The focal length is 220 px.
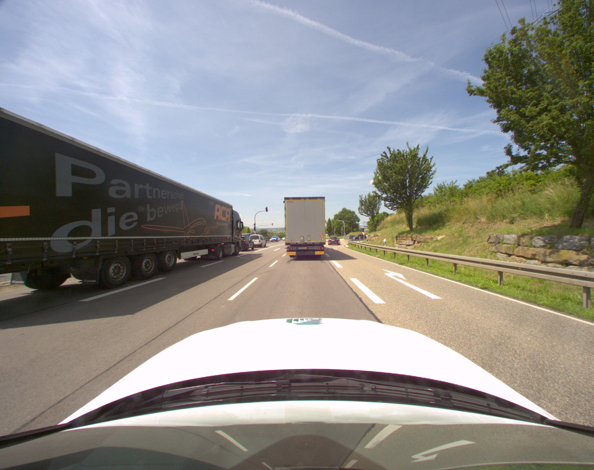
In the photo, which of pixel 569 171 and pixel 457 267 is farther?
pixel 457 267

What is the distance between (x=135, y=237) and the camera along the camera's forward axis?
293 inches

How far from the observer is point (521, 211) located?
36.2ft

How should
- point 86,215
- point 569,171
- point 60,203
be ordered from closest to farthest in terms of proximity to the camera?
point 60,203, point 86,215, point 569,171

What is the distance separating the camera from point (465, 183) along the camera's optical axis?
19.7 metres

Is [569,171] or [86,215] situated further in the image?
[569,171]

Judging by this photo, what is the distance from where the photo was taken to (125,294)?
5993 millimetres

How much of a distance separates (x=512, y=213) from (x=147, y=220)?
16.6 m

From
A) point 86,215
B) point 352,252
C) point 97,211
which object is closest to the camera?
point 86,215

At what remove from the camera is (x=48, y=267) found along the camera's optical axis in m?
5.41

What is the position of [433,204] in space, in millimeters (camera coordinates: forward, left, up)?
(23115, -13801, 2966)

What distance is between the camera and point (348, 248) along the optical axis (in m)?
27.5

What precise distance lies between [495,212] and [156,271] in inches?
681

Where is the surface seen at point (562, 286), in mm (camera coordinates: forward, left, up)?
(6188, -7260, -1449)

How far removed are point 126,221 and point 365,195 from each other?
2775 cm

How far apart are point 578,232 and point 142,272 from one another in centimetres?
1398

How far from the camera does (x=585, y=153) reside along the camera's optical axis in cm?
568

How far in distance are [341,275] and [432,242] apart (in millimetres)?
10005

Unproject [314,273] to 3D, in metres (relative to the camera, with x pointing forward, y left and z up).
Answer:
(9.03, -0.54, -1.60)

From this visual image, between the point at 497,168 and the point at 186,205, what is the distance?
41.9 ft

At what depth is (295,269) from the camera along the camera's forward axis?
10.2 metres

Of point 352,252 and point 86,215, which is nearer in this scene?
point 86,215

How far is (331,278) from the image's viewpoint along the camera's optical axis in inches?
314
